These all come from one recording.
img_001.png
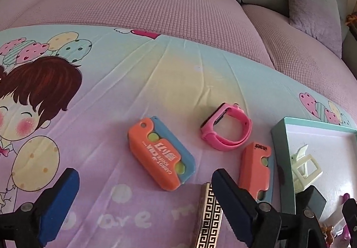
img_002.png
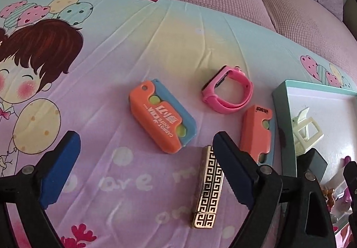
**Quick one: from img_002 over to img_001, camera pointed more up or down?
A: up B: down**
A

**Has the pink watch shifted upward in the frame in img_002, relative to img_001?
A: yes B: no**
A

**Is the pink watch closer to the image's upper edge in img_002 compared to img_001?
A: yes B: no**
A

